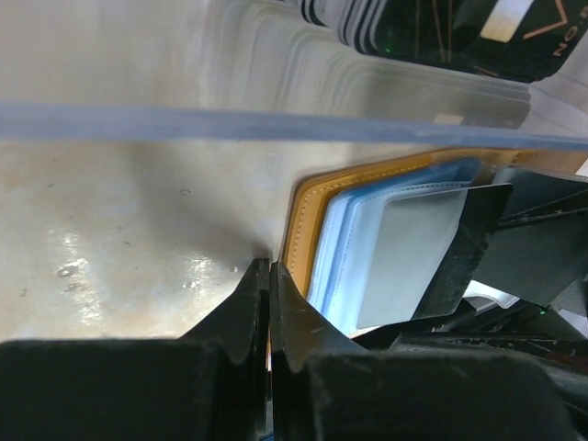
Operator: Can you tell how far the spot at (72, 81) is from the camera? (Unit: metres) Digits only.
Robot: 0.077
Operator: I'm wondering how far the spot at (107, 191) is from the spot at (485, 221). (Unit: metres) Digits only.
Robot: 0.145
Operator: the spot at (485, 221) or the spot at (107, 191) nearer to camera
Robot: spot at (107, 191)
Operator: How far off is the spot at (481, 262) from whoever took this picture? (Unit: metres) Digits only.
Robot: 0.185
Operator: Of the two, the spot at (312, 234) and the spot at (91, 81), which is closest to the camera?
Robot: spot at (91, 81)
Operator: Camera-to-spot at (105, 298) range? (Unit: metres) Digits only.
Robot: 0.121
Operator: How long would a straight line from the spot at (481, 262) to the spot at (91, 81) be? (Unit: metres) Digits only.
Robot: 0.172
